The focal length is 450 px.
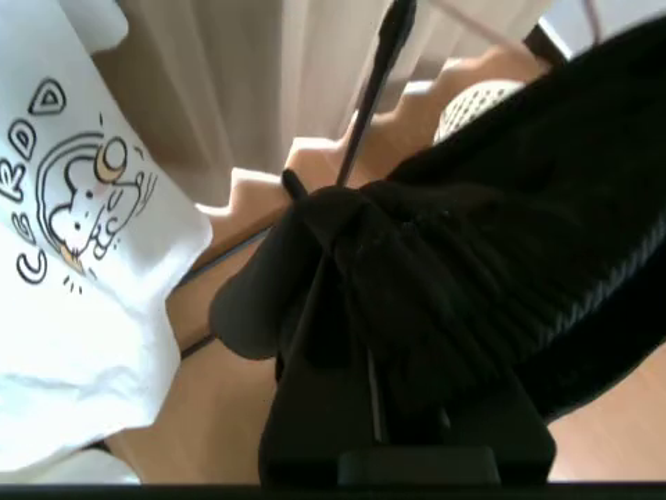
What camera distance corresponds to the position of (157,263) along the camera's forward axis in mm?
736

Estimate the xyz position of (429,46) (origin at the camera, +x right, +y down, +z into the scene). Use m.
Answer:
(0.265, -0.559, 1.236)

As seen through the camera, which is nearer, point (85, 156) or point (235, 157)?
point (85, 156)

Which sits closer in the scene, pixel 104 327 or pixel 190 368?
pixel 104 327

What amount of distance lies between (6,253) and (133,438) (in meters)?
0.906

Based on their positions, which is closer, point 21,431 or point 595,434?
point 21,431

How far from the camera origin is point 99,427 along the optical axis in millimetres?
459

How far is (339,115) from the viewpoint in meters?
1.192

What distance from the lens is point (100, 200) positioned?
0.511 meters

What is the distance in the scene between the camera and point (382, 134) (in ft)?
4.591

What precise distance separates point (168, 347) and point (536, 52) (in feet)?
4.885

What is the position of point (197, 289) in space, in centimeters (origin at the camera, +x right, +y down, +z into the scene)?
(-35.3, 10.3, 120.1)

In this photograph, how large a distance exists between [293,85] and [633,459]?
131.6cm

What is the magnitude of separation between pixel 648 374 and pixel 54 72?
5.067 feet

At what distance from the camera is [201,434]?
3.668 ft

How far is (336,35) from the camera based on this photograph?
2.945 feet

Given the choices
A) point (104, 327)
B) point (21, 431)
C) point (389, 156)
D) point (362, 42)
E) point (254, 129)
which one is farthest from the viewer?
point (389, 156)

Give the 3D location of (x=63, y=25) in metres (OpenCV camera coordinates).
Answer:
(-0.244, -0.203, 0.413)

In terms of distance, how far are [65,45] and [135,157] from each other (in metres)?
0.150

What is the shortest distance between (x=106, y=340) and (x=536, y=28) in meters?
1.582

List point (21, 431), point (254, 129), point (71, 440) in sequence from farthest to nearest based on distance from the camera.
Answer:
point (254, 129) → point (71, 440) → point (21, 431)

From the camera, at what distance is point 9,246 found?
0.349 metres

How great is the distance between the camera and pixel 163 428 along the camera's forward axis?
3.651 ft
